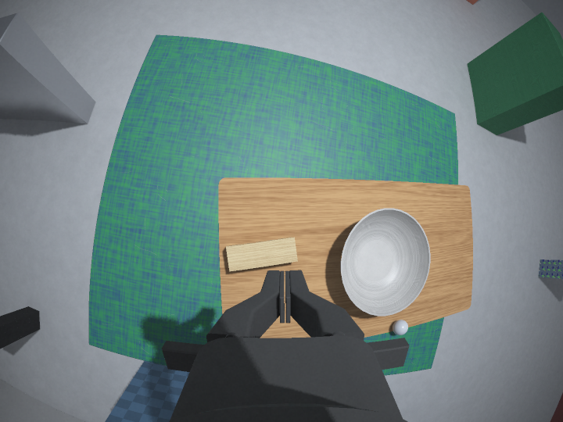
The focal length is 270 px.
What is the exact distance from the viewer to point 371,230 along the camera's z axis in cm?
48.4

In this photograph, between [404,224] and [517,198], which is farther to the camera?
[517,198]

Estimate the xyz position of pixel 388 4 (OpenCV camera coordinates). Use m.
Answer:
(0.763, -1.479, 1.419)

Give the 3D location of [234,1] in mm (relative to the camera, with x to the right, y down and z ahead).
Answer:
(-267, -1200, 1203)

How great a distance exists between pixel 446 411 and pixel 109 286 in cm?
207.2

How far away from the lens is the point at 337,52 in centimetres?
128.0

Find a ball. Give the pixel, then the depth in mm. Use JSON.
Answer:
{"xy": [400, 327], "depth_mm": 461}

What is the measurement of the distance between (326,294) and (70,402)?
5.011ft

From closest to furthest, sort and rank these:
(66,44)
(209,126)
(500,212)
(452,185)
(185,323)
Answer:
(185,323) → (209,126) → (452,185) → (66,44) → (500,212)

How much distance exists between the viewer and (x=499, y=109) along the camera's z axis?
123.7 cm

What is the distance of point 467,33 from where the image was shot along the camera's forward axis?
5.191 feet

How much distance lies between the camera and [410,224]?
468 mm

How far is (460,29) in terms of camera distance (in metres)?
1.568

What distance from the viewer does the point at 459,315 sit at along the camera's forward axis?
1289 mm

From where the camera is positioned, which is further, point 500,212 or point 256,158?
point 500,212

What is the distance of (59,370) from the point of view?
86.5 cm

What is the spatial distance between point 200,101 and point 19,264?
1326mm

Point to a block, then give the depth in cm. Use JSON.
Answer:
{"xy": [261, 254], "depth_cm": 42.4}

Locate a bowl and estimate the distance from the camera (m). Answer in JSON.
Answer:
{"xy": [385, 262], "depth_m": 0.493}

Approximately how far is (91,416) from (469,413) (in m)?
2.512
